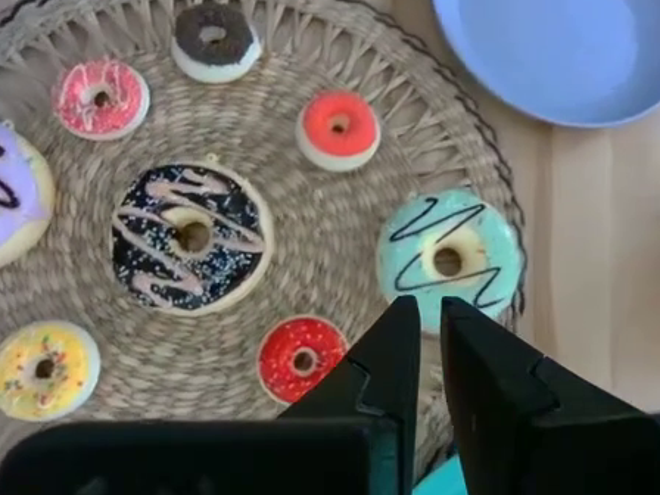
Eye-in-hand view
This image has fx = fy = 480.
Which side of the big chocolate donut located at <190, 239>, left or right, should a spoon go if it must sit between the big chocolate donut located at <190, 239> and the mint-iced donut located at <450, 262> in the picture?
Right.
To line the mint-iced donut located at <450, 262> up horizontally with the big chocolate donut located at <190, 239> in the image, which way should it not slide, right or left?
Right.
